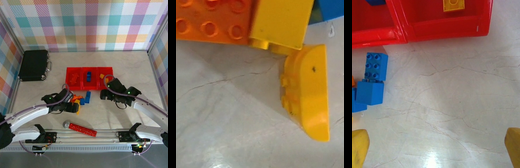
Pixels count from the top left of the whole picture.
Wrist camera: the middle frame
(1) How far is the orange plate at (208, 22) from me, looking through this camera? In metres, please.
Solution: around 0.134 metres
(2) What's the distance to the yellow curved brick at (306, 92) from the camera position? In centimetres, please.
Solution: around 14.4 centimetres
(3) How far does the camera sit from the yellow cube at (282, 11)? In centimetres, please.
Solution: around 13.6 centimetres
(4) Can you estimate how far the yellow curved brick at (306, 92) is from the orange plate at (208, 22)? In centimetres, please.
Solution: around 7.3 centimetres
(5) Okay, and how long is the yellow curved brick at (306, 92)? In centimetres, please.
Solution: around 5.4 centimetres
